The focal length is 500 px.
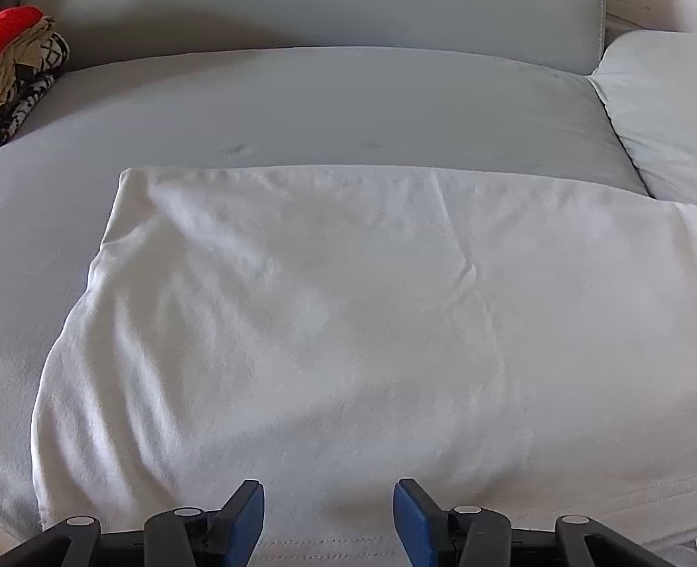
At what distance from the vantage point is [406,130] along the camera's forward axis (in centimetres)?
40.3

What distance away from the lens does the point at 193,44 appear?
62.1 cm

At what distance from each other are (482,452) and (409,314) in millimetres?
75

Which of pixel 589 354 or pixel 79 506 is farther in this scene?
pixel 589 354

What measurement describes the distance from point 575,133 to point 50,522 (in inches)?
20.35

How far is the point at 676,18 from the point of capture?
0.638 metres

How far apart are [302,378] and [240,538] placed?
0.322ft

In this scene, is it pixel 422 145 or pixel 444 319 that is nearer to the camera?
pixel 444 319

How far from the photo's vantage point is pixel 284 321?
21.5 centimetres

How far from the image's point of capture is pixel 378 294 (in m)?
0.233

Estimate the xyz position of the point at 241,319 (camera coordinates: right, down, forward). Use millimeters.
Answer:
(-47, 15, 214)

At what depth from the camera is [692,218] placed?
1.093 ft

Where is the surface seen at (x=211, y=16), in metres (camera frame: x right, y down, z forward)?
(-0.184, -0.384, 0.605)

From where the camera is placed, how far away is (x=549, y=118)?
0.459 meters

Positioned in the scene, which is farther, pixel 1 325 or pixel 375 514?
pixel 1 325

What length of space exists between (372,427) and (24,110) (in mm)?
553

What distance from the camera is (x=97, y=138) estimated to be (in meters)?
0.396

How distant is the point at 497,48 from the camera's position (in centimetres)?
59.4

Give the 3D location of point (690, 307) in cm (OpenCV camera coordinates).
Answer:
(20.7, 0.5, 24.7)

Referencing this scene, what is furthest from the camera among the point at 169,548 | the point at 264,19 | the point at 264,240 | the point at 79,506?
the point at 264,19

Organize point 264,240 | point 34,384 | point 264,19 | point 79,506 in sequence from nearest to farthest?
1. point 79,506
2. point 34,384
3. point 264,240
4. point 264,19

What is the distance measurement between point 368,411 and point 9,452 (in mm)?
169

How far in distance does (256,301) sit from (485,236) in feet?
0.448
